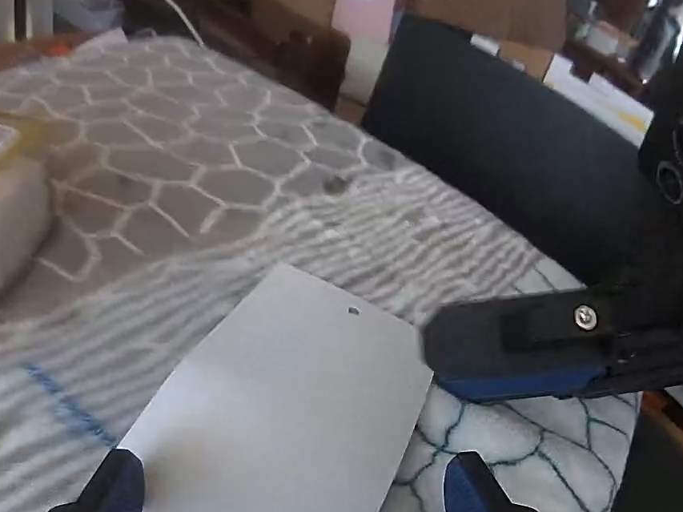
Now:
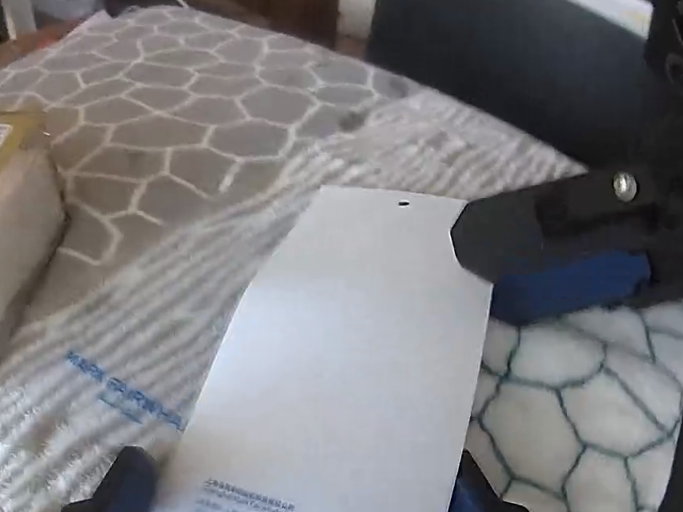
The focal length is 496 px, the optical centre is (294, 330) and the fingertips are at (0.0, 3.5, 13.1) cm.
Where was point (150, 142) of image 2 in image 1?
[142, 171]
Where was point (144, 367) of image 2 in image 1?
[102, 386]
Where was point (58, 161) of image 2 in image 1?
[53, 172]
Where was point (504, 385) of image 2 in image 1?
[439, 455]
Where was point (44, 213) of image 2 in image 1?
[32, 221]
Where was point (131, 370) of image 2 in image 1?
[89, 387]
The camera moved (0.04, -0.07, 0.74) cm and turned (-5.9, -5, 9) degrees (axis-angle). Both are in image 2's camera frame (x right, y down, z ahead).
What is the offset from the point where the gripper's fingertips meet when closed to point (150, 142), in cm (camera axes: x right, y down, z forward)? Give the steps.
Same point in image 1: (142, 171)
Lens distortion: too large to triangulate
Depth: about 20.0 cm
Right of the camera: about -6.3 cm
Down from the camera: about -8.2 cm
Offset = (right, down, depth) - fingertips = (-6.3, -8.2, 20.0) - (0.0, 3.5, 13.1) = (-6.3, -11.7, 6.9) cm
Would the fingertips close on that exact spot? no
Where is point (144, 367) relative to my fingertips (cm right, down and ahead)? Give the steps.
Same point in image 1: (102, 386)
Lens distortion: too large to triangulate
Depth: about 13.6 cm
Right of the camera = (x - centre x) * depth / focal length = (144 - 294) * 13.6 / 496 = -4.1 cm
Down from the camera = (y - centre y) * depth / focal length = (367 - 330) * 13.6 / 496 = 1.0 cm
Offset = (right, down, depth) - fingertips = (-4.1, 1.0, 13.6) - (0.0, 3.5, 13.1) = (-4.1, -2.5, 0.5) cm
Would the fingertips close on that exact spot? no
